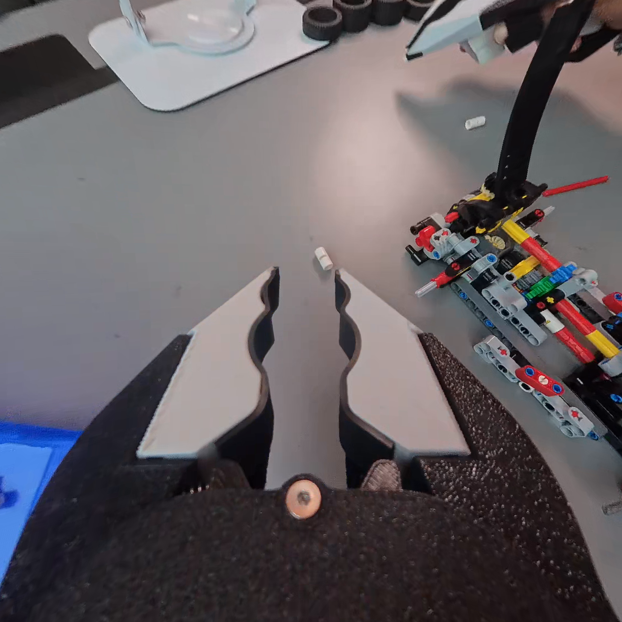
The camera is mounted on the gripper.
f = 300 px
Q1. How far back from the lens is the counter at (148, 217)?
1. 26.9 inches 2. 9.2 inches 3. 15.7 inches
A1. 2

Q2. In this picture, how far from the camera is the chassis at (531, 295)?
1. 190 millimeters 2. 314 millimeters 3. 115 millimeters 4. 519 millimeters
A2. 1

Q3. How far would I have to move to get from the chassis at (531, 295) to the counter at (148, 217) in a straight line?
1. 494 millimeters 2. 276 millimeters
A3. 2

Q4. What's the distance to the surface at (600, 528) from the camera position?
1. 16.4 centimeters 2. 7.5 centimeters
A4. 1

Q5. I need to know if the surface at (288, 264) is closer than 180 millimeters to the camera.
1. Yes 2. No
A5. 2

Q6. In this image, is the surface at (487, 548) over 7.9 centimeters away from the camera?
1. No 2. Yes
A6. 1

